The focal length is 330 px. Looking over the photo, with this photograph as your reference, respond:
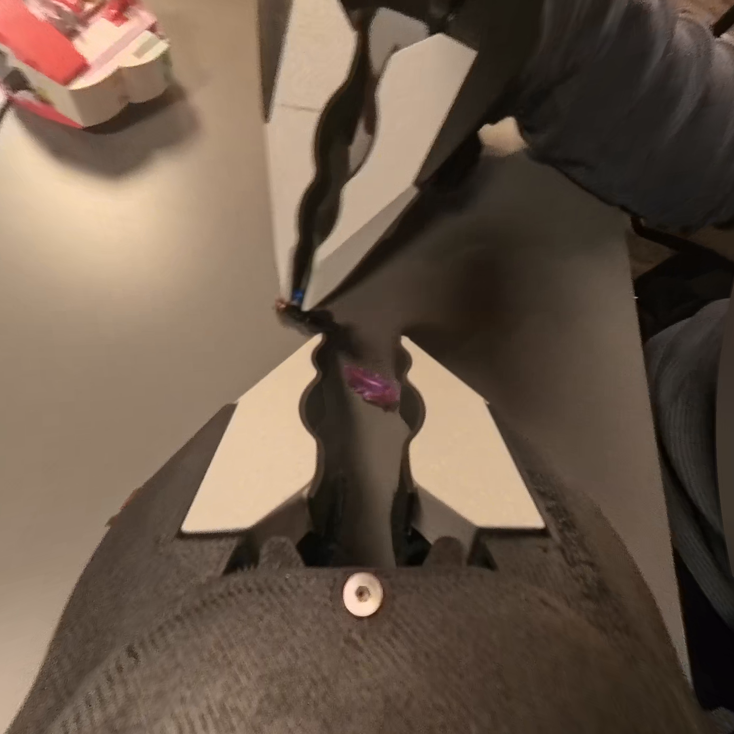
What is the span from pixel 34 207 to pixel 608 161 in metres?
0.313

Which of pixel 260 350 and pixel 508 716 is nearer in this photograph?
pixel 508 716

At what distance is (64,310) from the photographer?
0.417 ft

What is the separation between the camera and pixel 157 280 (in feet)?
0.460

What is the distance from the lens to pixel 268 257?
15.8 centimetres

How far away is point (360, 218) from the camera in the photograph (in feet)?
0.397

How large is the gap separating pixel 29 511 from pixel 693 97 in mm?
367

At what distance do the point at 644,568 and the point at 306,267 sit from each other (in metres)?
0.235

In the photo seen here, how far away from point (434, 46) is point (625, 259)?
21.7 centimetres

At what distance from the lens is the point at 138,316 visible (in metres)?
0.134

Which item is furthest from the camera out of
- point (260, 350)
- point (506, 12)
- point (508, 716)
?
point (260, 350)

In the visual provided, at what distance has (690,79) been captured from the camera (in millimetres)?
184

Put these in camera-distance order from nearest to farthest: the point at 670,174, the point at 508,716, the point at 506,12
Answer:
the point at 508,716, the point at 506,12, the point at 670,174

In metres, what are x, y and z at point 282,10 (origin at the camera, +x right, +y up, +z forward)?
(-0.028, 0.118, 0.110)

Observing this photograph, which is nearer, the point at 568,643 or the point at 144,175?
the point at 568,643

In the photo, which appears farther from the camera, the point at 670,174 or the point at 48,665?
the point at 670,174

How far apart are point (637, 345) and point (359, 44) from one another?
23.5 cm

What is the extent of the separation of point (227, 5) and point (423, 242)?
17.8 cm

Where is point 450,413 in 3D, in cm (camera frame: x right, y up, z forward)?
(2.3, -1.3, 9.1)

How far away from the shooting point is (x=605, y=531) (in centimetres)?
6.2

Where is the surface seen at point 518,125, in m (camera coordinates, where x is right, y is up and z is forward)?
(0.102, 0.163, 0.224)

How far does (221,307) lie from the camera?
145mm

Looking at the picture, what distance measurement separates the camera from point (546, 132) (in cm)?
21.0
